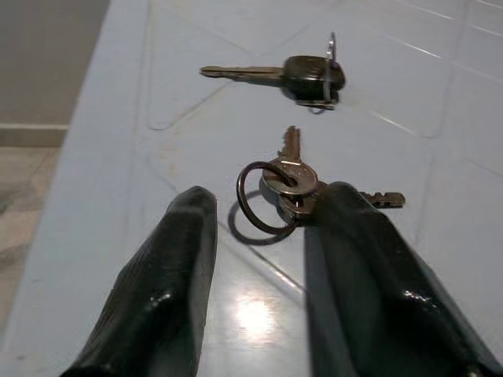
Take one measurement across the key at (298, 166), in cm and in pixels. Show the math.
Actual size ≈ 1.8 cm
Edges: (278, 155), (317, 177)
Apparent size = √((317 - 278)² + (177 - 155)²) = 45 px
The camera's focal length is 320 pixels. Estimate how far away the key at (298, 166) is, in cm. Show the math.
Distance = focal length × actual size / apparent size = 320 × 1.8 / 45 = 12.8 cm
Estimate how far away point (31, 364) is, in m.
0.076
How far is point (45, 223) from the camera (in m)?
0.103
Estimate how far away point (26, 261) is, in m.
0.094
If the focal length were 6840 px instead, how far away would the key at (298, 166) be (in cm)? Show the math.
Distance = focal length × actual size / apparent size = 6840 × 1.8 / 45 = 273.6 cm
